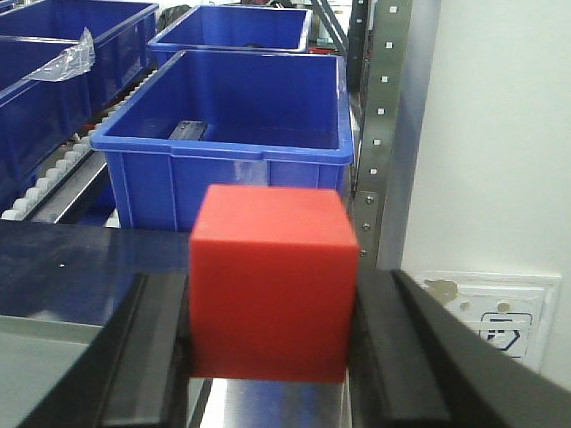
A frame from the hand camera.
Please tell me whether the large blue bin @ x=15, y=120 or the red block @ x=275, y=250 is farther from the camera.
The large blue bin

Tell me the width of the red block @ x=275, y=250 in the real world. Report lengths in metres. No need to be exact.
Around 0.03 metres

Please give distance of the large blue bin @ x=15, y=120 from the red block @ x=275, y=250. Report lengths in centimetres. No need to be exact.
Around 84 centimetres

